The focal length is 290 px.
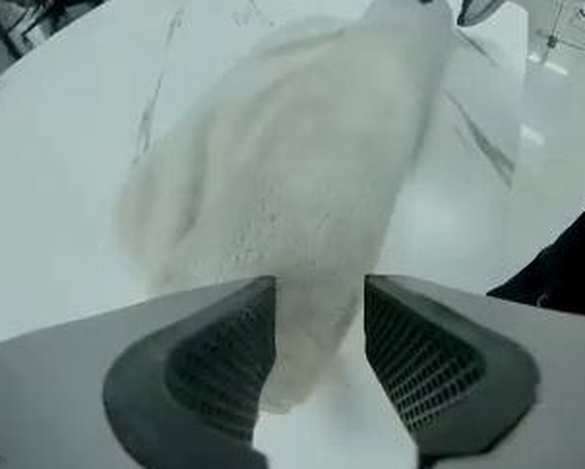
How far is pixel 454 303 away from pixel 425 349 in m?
0.017

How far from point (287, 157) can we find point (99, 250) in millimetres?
144

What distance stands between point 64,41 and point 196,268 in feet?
1.569

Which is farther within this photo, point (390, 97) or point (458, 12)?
point (458, 12)

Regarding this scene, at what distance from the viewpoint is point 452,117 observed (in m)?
0.192

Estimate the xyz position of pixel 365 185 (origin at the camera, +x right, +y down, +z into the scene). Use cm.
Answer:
(4.6, -3.0, 18.1)

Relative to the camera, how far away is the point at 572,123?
1009mm

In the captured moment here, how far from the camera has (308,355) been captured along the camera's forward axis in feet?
0.493

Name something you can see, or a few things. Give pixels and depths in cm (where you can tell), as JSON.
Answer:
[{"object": "white table", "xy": [24, 200]}, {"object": "cream towel", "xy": [297, 144], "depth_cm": 19.9}]

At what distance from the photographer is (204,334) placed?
0.284 ft

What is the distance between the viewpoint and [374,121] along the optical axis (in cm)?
19.8

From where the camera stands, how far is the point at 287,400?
144 millimetres

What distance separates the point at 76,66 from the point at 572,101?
1.977 metres

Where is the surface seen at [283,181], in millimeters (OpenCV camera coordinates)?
(-6, -34, 189)

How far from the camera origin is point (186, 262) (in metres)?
0.176

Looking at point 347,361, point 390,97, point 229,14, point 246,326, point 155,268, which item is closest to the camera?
point 246,326

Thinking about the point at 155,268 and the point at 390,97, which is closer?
the point at 155,268

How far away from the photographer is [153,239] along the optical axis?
18.5 cm
